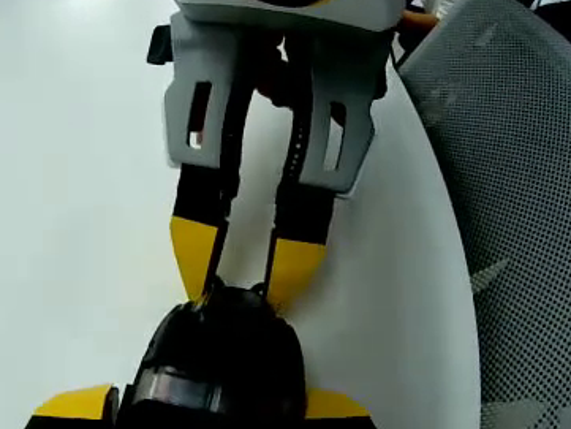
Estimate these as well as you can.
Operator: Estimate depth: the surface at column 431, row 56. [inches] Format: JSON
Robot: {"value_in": 12.3}
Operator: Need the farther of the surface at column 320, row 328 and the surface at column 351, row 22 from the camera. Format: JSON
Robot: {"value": "surface at column 320, row 328"}
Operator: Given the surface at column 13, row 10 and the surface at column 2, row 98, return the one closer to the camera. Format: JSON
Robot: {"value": "surface at column 2, row 98"}
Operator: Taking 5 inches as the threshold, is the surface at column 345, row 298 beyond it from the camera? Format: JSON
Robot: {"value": true}
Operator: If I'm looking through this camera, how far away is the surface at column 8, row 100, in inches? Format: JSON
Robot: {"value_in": 9.4}
